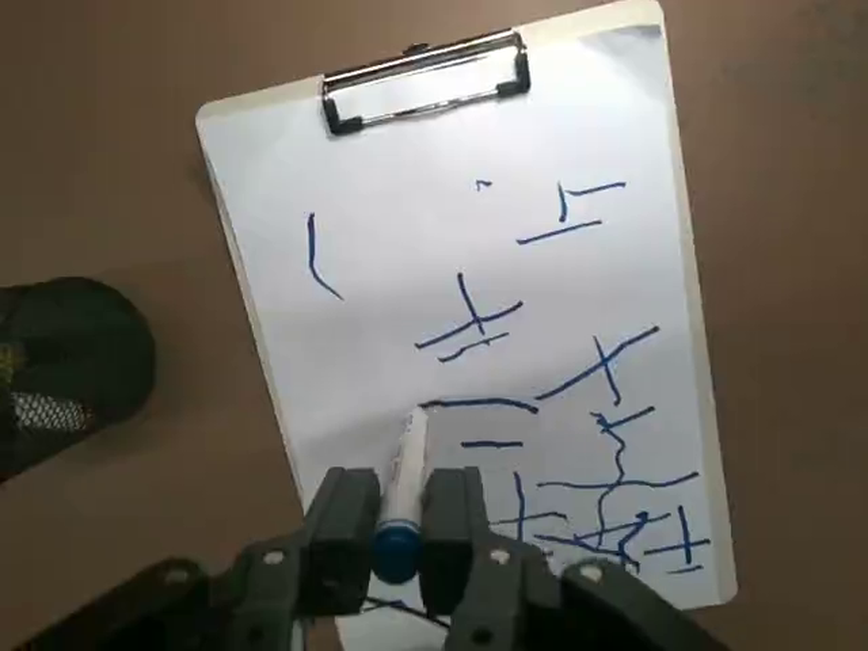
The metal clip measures 31 millimeters across.
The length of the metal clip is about 96 millimeters.
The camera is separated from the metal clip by 241 millimeters.
